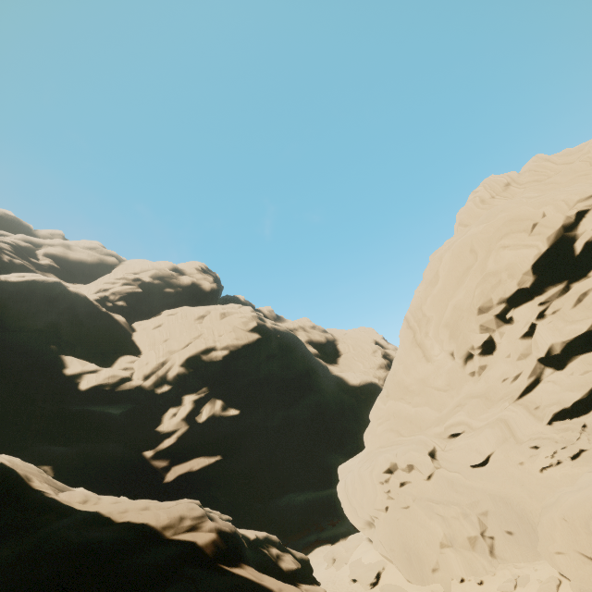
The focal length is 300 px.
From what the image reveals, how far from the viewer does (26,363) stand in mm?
39281

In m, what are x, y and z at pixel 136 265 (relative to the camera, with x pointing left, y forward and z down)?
(37.40, 69.38, -7.05)

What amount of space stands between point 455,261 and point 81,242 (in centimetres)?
8779

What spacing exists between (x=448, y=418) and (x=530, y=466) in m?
5.31

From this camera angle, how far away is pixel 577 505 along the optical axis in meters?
11.3

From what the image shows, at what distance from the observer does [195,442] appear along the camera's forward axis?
40750 millimetres

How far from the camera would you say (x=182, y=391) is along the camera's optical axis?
43594 millimetres

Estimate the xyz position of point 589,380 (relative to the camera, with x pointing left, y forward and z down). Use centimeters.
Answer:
(-1605, 1617, 462)

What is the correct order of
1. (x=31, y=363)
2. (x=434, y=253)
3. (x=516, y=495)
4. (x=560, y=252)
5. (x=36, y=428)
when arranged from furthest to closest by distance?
(x=31, y=363)
(x=36, y=428)
(x=434, y=253)
(x=560, y=252)
(x=516, y=495)

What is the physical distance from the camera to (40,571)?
6.59 meters

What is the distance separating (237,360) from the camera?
158ft

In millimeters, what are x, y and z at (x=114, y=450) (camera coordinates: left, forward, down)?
(20744, 33781, 17682)

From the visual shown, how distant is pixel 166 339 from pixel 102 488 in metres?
24.4

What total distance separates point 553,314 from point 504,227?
274 inches

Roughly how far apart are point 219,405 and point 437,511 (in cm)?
3274

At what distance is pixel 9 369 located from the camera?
124 feet

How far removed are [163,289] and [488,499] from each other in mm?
65474

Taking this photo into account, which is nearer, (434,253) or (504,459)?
(504,459)

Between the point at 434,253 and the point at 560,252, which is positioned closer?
the point at 560,252

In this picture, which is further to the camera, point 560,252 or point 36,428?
point 36,428

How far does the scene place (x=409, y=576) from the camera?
16297mm

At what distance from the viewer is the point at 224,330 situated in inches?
2005

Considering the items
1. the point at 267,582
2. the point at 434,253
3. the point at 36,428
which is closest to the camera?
the point at 267,582
